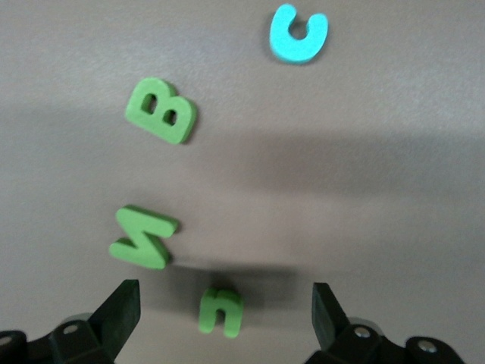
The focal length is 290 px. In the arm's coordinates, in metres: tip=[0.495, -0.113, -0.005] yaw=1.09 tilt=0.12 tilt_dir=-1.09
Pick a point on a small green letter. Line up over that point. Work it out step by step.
Small green letter: pixel (233, 312)
Where the gripper would land: (226, 296)
Error right in the image ≈ 0.004 m
Error up in the image ≈ -0.008 m
Image right, in the arm's axes = (cos(yaw), sin(yaw)) = (cos(1.09), sin(1.09)) = (0.462, 0.887)
Image up, in the arm's axes = (-sin(yaw), cos(yaw)) = (-0.887, 0.462)
Move = error right × image right + error up × image up = 0.004 × (0.462, 0.887) + (-0.008) × (-0.887, 0.462) = (0.009, 0.000) m
Target = tip + move = (0.495, -0.113) + (0.009, 0.000) = (0.504, -0.113) m
Length of the move = √(0.009² + 0.000²) = 0.009 m
Already lined up (within 0.02 m)? 0.009 < 0.02, so yes
